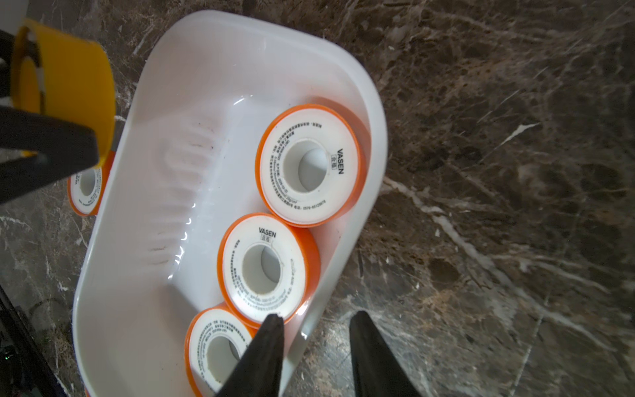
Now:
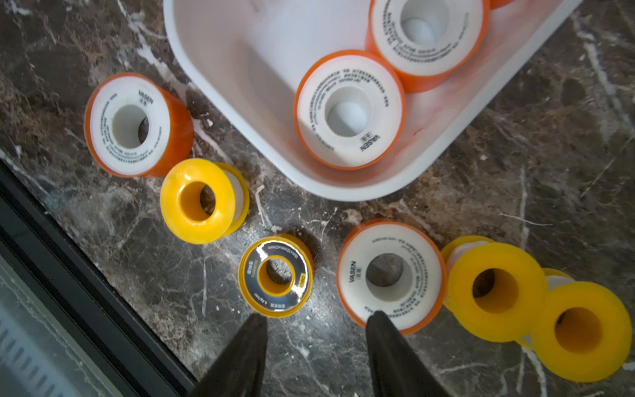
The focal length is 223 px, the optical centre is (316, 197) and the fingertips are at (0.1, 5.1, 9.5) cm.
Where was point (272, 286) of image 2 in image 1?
out of view
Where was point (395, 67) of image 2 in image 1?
[246, 316]
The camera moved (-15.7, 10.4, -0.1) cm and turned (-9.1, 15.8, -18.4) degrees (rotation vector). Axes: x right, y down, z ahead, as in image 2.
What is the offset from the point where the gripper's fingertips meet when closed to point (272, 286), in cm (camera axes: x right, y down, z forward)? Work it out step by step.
Match in image 1: out of view, so can't triangulate
Estimated depth ≈ 17.5 cm
Right of the camera ≈ -3.4 cm
Down from the camera ≈ 6.6 cm
Offset = (right, down, depth) - fingertips = (-3.4, 6.6, 17.5) - (0.1, 5.1, 9.5) = (-3.5, 1.5, 8.0) cm
Would closing now pinch that exact spot? no
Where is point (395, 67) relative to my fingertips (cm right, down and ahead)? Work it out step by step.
Match in image 1: (246, 316)
Lens distortion: small
Without the rotation = (246, 316) rotated by (9.1, -15.8, 18.4) degrees = (145, 249)
Shift in x = 145 - 395 = -250 px
Pixels from centre = 145 - 316 = -171 px
Depth = (focal length · move right - pixels from centre · move ahead) / shift = (223 · (-15.7) - (-171) · (-0.1)) / (-250) = (-3501.1 - 17.1) / (-250) = -3518.2 / (-250) = 14.1 cm
Right of the camera ≈ 5.0 cm
Down from the camera ≈ -7.6 cm
Offset = (right, down, depth) - fingertips = (5.0, -7.6, 14.1) - (0.1, 5.1, 9.5) = (4.9, -12.7, 4.6) cm
Would closing now pinch that exact spot? no
